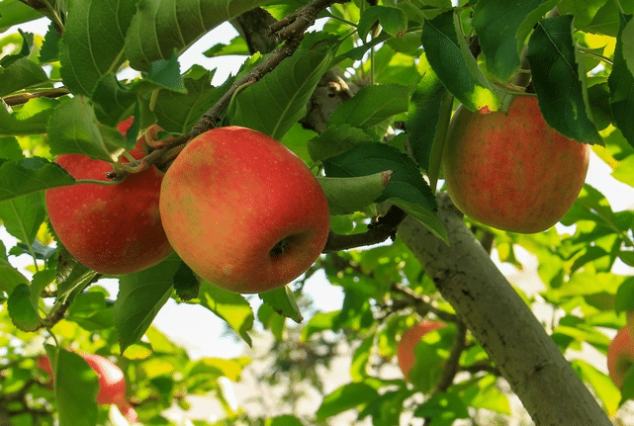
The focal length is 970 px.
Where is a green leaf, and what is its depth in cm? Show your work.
Pixel: (623, 83)
Edges: (622, 15), (630, 144)
Size in pixels = √((630 - 622)² + (144 - 15)²) = 129 px
Actual size ≈ 6.1 cm
Distance = focal length · actual size / size in pixels = 970 · 6.1 / 129 = 45.9 cm
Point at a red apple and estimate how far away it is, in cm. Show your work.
Pixel: (243, 210)
Edges: (178, 156), (309, 265)
Size in pixels = √((309 - 178)² + (265 - 156)²) = 170 px
Actual size ≈ 8.1 cm
Distance = focal length · actual size / size in pixels = 970 · 8.1 / 170 = 46.2 cm
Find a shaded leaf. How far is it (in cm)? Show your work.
Pixel: (561, 80)
Edges: (544, 19), (580, 141)
Size in pixels = √((580 - 544)² + (141 - 19)²) = 127 px
Actual size ≈ 6.1 cm
Distance = focal length · actual size / size in pixels = 970 · 6.1 / 127 = 46.6 cm
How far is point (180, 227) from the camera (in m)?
0.469
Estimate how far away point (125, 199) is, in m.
0.495
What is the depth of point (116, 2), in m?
0.474
